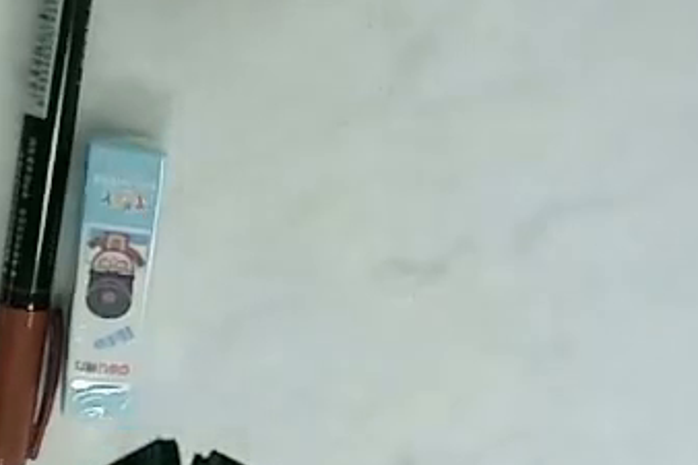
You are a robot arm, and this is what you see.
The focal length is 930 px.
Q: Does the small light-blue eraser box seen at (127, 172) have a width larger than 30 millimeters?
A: No.
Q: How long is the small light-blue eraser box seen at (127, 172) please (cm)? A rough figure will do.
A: Roughly 7 centimeters.
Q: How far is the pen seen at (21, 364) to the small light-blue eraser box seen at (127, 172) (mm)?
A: Roughly 49 millimeters in a straight line.
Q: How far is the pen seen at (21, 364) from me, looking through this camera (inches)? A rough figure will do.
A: Looks like 8 inches.
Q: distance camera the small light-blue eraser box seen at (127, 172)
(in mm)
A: About 201 millimeters.
